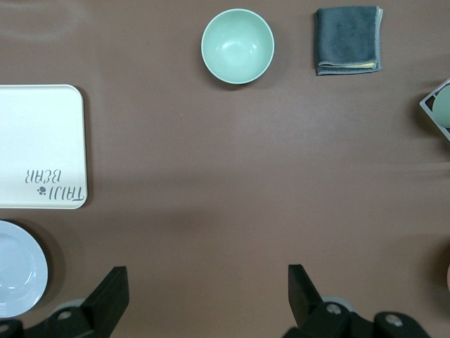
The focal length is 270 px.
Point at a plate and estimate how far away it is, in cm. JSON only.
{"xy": [24, 269], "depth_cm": 60.8}
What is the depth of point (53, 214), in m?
0.60
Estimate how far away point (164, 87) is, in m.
0.56
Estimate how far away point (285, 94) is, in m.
0.55
